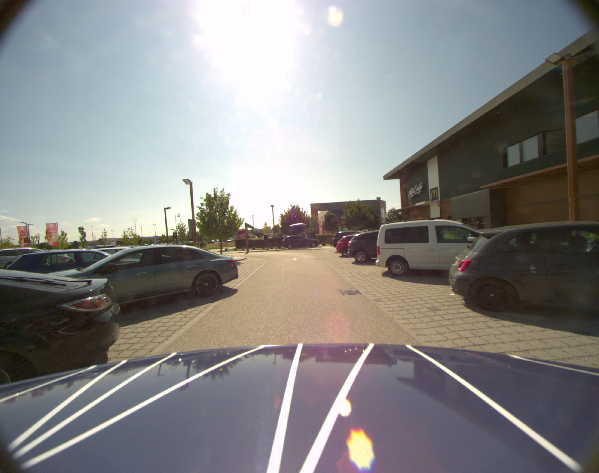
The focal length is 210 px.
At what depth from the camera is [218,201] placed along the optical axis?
1520 cm

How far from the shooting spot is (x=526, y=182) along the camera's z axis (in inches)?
519

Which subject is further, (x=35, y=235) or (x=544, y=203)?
(x=35, y=235)

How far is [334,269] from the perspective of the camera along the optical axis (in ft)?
33.6

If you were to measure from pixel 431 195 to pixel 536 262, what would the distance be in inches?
880

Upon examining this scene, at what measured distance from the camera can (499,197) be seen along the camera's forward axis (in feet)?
48.3

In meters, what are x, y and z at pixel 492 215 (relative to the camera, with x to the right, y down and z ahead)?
(13.38, -1.61, 14.70)

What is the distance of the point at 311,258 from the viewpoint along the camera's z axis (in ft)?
49.9

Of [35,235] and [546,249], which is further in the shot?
[35,235]

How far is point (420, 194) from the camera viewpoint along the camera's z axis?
2457 centimetres

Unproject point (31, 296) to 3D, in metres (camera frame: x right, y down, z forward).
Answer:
(-3.50, 0.76, 2.74)

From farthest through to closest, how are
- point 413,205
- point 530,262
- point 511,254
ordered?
point 413,205 > point 511,254 > point 530,262

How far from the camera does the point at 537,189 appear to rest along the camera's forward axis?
12739mm

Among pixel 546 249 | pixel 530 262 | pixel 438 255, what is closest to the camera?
pixel 546 249

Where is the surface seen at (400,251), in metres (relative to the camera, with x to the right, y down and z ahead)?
(3.29, 0.42, 6.93)

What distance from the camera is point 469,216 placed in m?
16.6

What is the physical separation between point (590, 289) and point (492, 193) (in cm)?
1538

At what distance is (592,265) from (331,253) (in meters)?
14.7

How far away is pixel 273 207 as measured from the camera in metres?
28.7

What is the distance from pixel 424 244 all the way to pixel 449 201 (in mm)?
17539

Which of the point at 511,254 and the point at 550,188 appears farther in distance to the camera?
the point at 550,188

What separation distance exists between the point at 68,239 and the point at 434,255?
172ft

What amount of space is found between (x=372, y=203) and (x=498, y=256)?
71.6 meters
